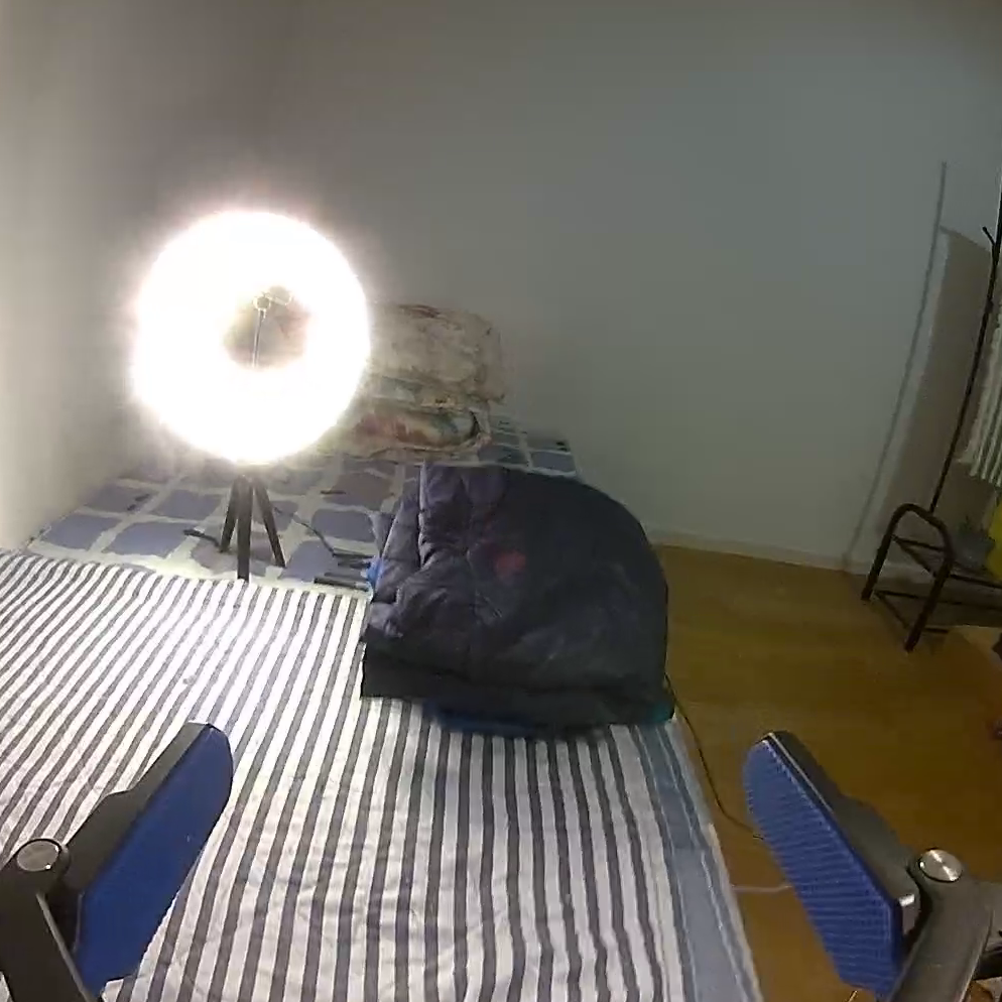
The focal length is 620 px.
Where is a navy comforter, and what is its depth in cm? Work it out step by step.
Location: (520, 599)
Edges: (378, 575), (665, 623)
Apparent size = sqrt((665 - 378)^2 + (623 - 575)^2) = 291 px
Actual size ≈ 27.7 cm
Distance = focal length * actual size / apparent size = 620 * 27.7 / 291 = 59.0 cm
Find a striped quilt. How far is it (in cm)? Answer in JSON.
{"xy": [425, 935], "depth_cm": 37.8}
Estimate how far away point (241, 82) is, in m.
1.11
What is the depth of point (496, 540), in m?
0.63
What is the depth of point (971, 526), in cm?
159.7
